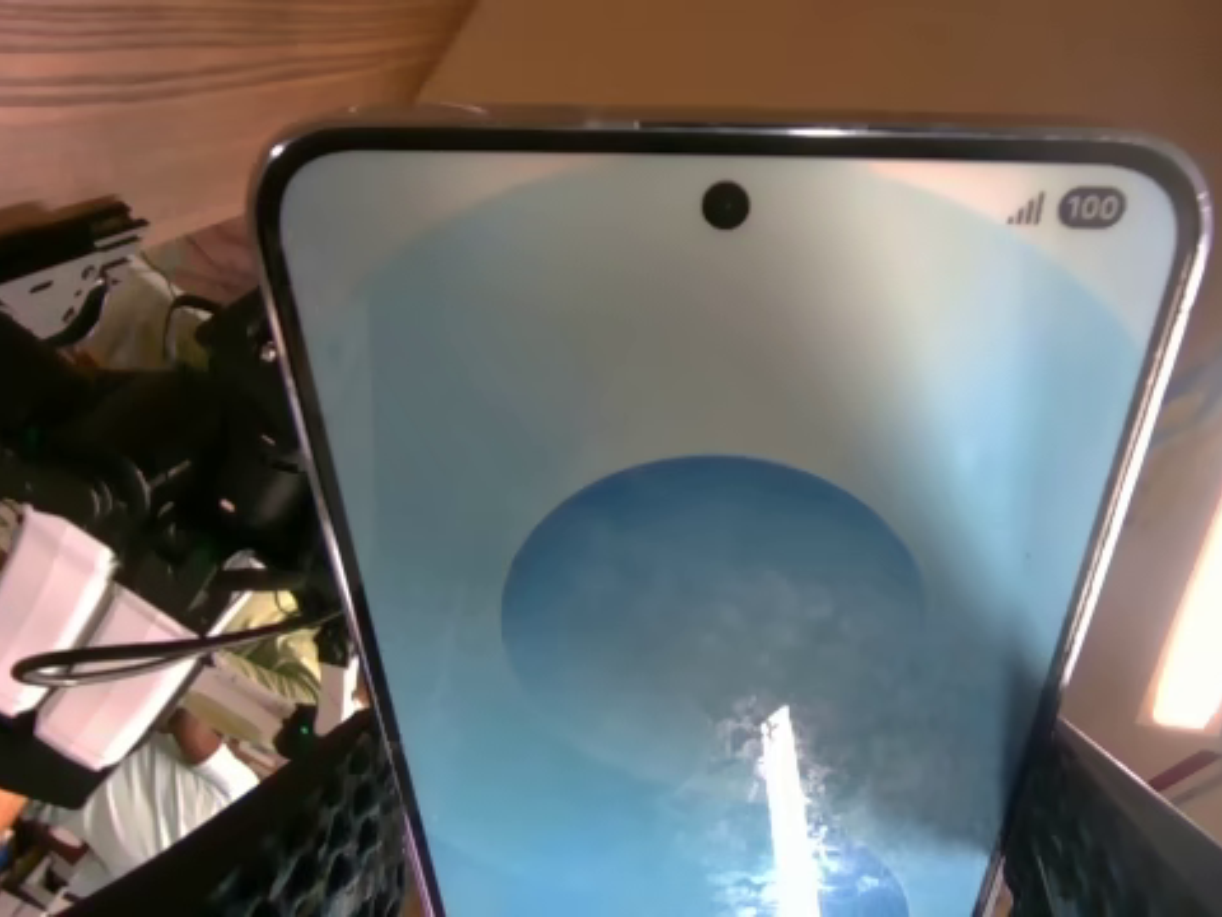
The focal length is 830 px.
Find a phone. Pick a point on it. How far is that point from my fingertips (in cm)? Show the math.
Where the fingertips would meet: pixel (698, 753), depth ≈ 9.5 cm
Phone: pixel (724, 373), depth ≈ 6.7 cm
Ahead = object depth - fingertip depth = 6.7 - 9.5 = -2.8 cm
Right of the fingertips ≈ 0.2 cm
Down from the fingertips ≈ -4.1 cm
Total distance = sqrt(ahead^2 + right^2 + down^2) = sqrt((-2.8)^2 + 0.2^2 + (-4.1)^2) = 5.0 cm
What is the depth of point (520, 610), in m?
0.078
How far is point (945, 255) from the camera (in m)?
0.064
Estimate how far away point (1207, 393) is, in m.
2.410
